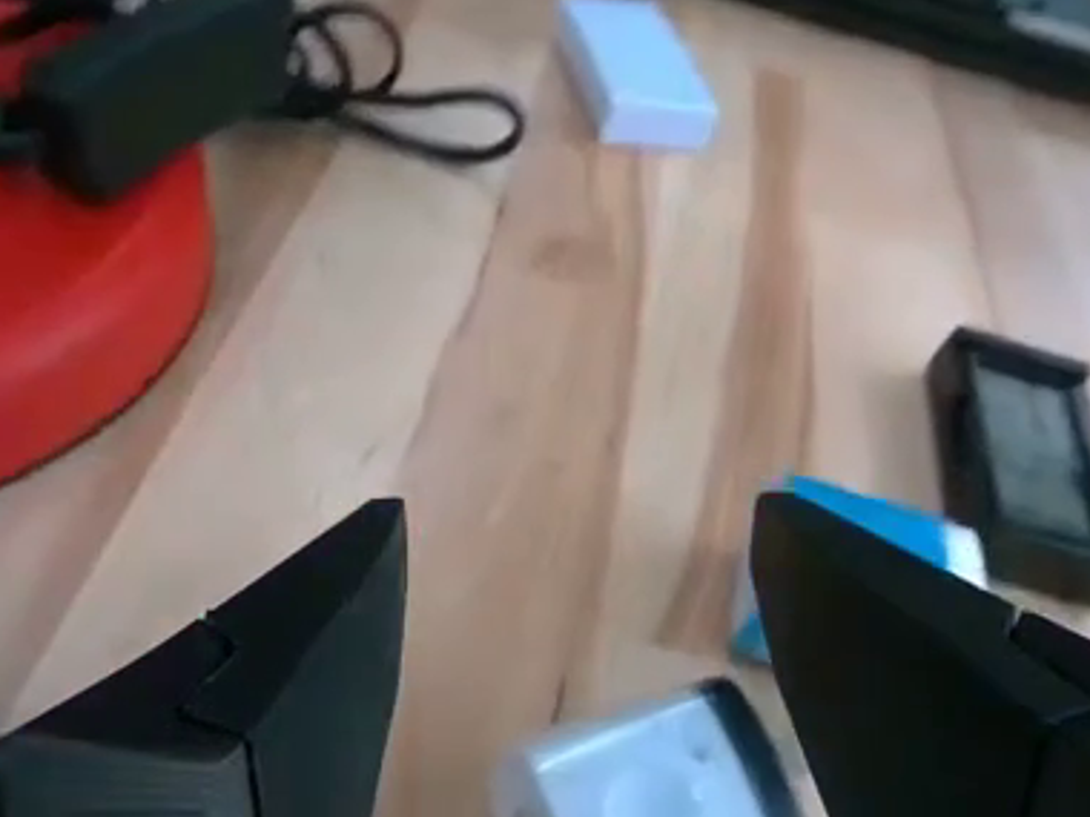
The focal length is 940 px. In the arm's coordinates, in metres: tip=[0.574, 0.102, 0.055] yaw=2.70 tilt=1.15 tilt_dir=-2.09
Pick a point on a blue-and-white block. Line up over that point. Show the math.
Blue-and-white block: pixel (643, 90)
Going straight down, the gripper lands at: (525, 759)
Error right in the picture: about 0.031 m
Error up in the picture: about 0.187 m
Picture right, in the arm's axes = (cos(yaw), sin(yaw)) = (cos(2.70), sin(2.70)) = (-0.904, 0.427)
Picture up, in the arm's axes = (-sin(yaw), cos(yaw)) = (-0.427, -0.904)
Move = error right * picture right + error up * picture up = 0.031 * (-0.904, 0.427) + 0.187 * (-0.427, -0.904) = (-0.108, -0.156) m
Target = tip + move = (0.574, 0.102) + (-0.108, -0.156) = (0.466, -0.054) m
Distance to move = sqrt((-0.108)^2 + (-0.156)^2) = 0.190 m
Lined up before moving (within 0.02 m)? 0.190 >= 0.02, so no
